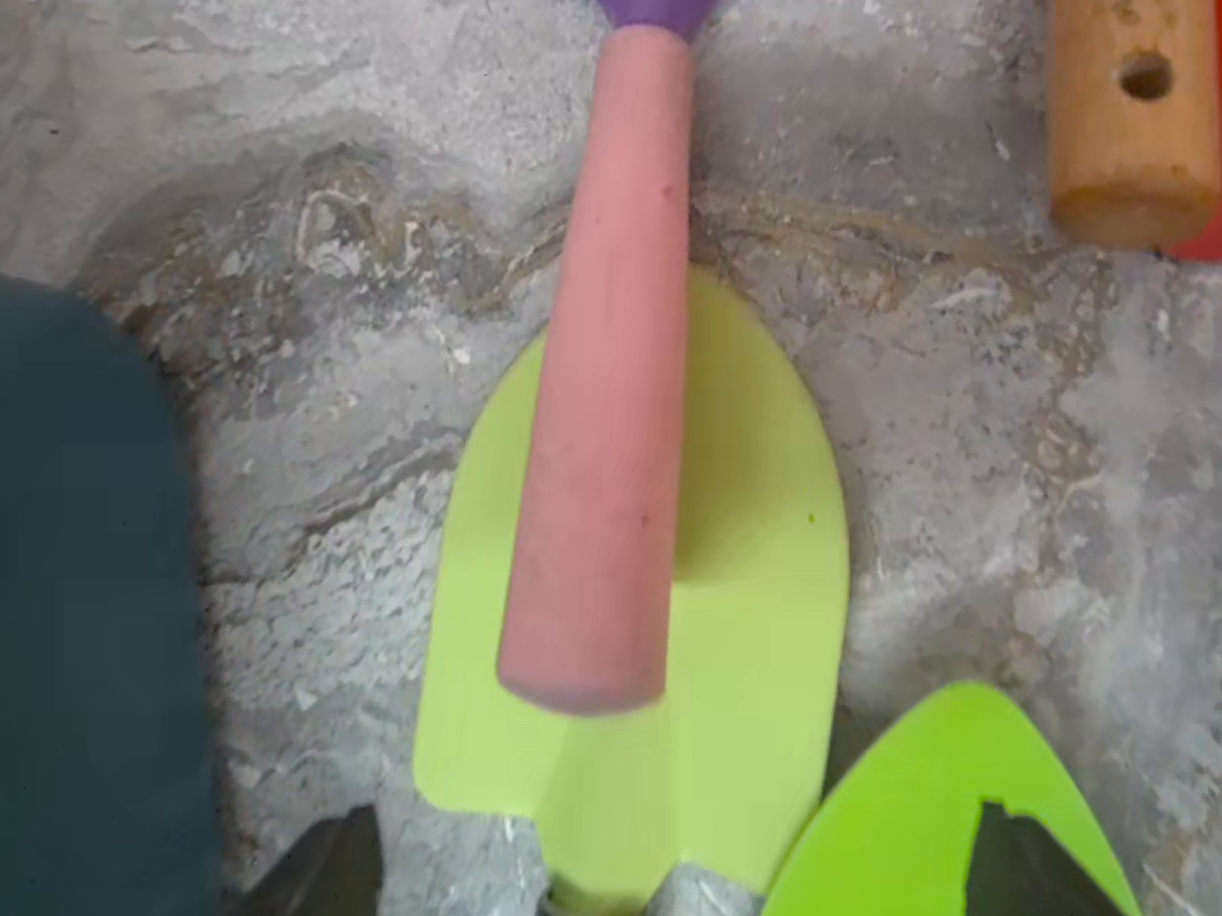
How much does the pink handle at (601, 486) measure along its longest side? 103 millimetres
Ignore everything else; how wide is the pink handle at (601, 486)? 22 millimetres
From where this photo was taken, how far away is the wooden handle at (1134, 111)? 126 millimetres
